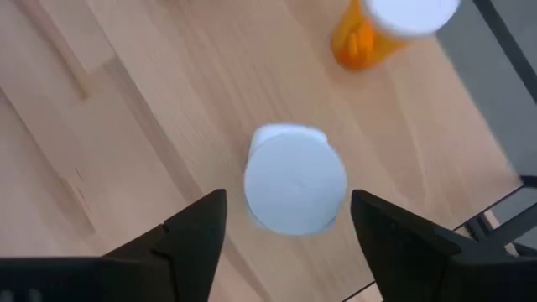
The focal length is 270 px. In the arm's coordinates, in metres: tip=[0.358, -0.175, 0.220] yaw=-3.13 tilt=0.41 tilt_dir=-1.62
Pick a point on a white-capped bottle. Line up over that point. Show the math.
White-capped bottle: at (294, 178)
Going straight down, the gripper lands at: (293, 199)
Gap right in the image ≈ -0.001 m
Gap up in the image ≈ 0.009 m
Image right, in the arm's axes = (cos(yaw), sin(yaw)) = (cos(-3.13), sin(-3.13)) = (-1.000, -0.012)
Image up, in the arm's axes = (-sin(yaw), cos(yaw)) = (0.012, -1.000)
Move = gap right · image right + gap up · image up = -0.001 · (-1.000, -0.012) + 0.009 · (0.012, -1.000) = (0.001, -0.009) m
Target = tip + move = (0.358, -0.175) + (0.001, -0.009) = (0.359, -0.184) m
Distance to move = √(0.001² + (-0.009)²) = 0.009 m
Lined up before moving (within 0.02 m)? 0.009 < 0.02, so yes
